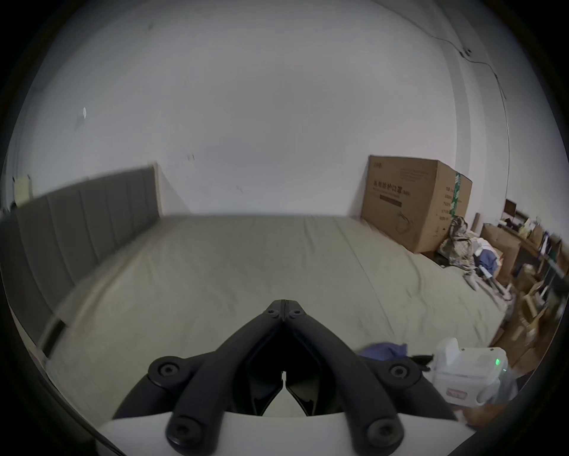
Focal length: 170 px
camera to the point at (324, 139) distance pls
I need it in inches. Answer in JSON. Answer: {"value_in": 39.9}
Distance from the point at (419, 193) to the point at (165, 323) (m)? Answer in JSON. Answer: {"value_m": 1.141}
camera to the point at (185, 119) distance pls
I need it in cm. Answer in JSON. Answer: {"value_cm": 82.0}
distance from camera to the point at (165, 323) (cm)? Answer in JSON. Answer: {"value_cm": 28.6}
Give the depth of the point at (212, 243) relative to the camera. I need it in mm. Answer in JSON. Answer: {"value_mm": 681}
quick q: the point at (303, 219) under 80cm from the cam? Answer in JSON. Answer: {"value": false}
